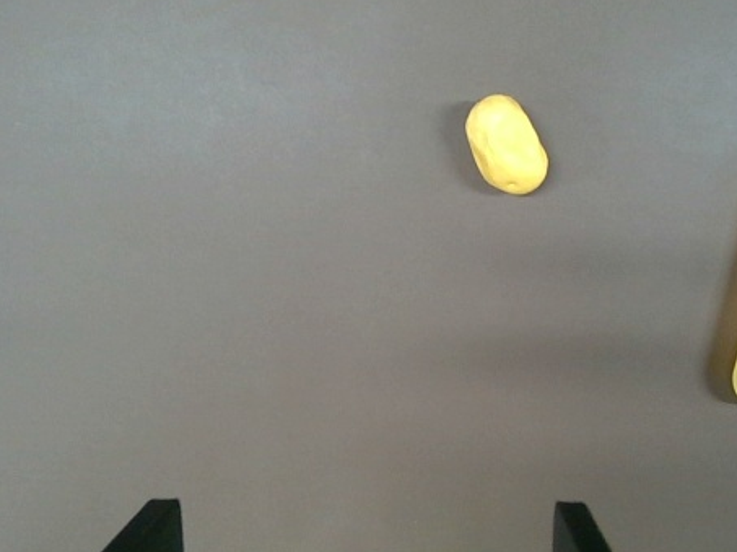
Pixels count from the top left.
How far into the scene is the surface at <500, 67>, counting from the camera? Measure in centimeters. 58.9
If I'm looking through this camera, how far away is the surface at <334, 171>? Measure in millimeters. 617
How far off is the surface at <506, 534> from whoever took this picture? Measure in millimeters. 659
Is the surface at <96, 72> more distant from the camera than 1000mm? no
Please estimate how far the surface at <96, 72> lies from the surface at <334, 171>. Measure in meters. 0.243
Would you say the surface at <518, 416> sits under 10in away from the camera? no
